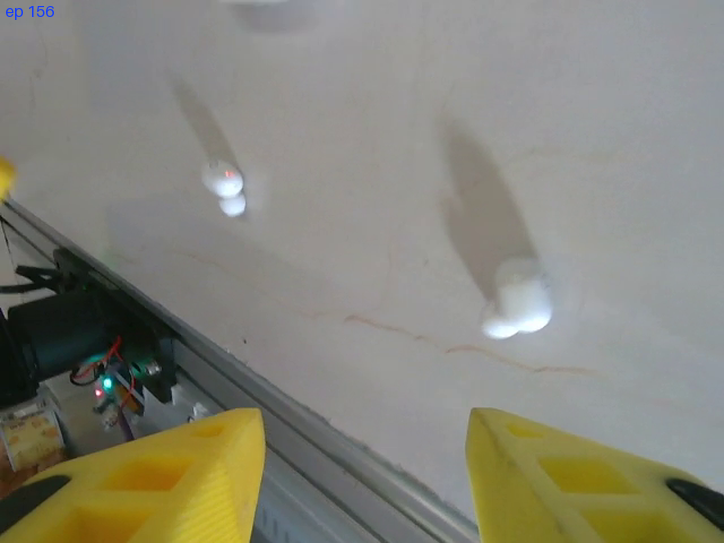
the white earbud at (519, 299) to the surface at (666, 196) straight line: 47 mm
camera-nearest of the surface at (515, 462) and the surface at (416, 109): the surface at (515, 462)
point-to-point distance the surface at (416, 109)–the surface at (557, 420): 108 mm
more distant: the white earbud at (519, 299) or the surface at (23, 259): the surface at (23, 259)
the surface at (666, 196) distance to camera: 105 mm
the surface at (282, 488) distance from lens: 270 mm
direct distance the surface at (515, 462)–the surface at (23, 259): 663 mm
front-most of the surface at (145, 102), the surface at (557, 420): the surface at (557, 420)
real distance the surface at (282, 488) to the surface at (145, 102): 241 mm
